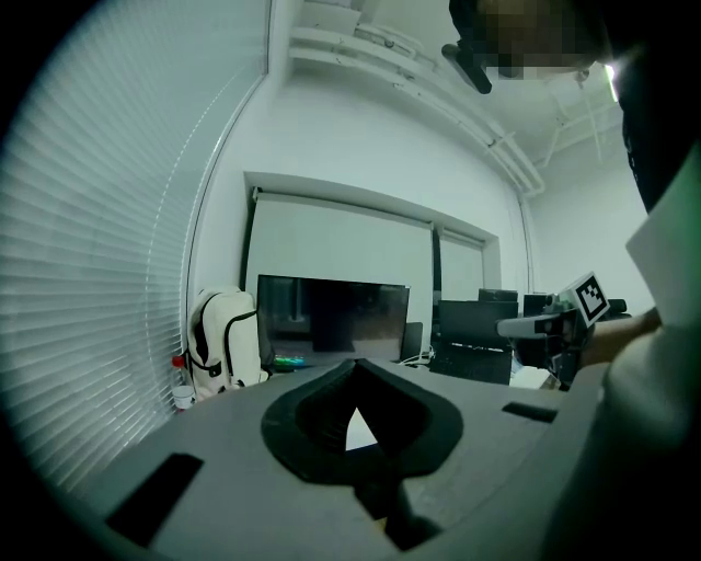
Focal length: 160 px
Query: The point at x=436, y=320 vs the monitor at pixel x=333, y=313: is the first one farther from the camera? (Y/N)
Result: Y
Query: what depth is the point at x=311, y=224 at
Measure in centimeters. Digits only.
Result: 95.9
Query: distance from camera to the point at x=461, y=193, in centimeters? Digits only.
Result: 122.0
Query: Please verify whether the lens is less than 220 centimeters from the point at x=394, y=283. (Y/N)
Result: Y
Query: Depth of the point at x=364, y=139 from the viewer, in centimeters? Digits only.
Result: 95.4
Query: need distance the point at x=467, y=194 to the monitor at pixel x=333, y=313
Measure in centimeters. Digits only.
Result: 158.5
